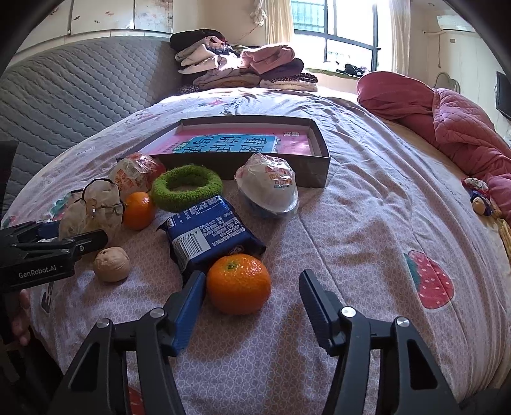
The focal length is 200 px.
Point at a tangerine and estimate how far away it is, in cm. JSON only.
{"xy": [238, 284], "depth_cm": 10.5}
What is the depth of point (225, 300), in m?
0.10
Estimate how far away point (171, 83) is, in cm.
103.9
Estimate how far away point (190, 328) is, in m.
0.08
